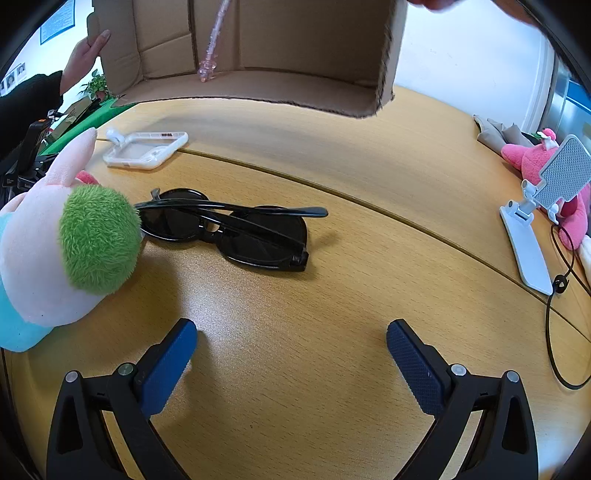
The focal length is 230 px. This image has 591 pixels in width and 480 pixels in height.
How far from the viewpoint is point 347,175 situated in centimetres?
19.5

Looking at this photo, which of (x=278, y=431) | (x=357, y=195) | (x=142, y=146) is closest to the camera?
(x=278, y=431)

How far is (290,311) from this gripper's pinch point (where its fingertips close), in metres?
0.009

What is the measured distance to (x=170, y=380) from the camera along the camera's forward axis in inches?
2.90

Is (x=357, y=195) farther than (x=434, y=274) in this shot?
Yes

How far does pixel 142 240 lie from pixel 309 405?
0.536ft

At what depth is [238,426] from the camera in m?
0.085

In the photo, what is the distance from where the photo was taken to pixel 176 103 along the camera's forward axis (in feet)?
1.289

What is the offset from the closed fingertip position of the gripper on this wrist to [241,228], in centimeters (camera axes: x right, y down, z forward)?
(-3.4, -5.3, 1.5)

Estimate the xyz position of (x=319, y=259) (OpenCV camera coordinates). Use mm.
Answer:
(17, 3, 143)

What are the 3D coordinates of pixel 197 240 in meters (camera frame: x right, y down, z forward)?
(-0.068, -0.010, 0.152)

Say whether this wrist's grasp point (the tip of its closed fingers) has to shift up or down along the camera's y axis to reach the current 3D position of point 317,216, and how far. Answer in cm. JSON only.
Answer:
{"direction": "up", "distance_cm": 6.3}

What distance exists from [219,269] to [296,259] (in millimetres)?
49

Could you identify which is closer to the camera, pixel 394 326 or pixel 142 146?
pixel 394 326

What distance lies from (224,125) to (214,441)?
0.331 metres

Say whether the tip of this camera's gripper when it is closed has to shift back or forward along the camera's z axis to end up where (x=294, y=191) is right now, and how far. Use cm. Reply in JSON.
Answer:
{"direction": "forward", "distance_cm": 5.4}

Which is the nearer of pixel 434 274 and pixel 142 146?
pixel 434 274

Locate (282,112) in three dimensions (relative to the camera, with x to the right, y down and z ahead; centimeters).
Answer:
(-1.5, -21.5, 29.5)

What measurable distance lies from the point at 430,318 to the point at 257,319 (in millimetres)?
104

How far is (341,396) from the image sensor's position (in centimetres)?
9.5

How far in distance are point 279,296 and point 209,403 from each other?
0.236 ft

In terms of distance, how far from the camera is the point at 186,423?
3.27 inches

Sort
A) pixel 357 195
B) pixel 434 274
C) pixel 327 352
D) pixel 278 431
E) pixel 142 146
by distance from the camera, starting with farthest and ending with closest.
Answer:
1. pixel 142 146
2. pixel 357 195
3. pixel 434 274
4. pixel 327 352
5. pixel 278 431

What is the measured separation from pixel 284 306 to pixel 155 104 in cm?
63.6

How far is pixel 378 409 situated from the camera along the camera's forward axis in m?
0.089

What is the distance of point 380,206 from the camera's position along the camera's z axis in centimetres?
17.2

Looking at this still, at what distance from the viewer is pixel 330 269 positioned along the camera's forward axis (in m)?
0.138
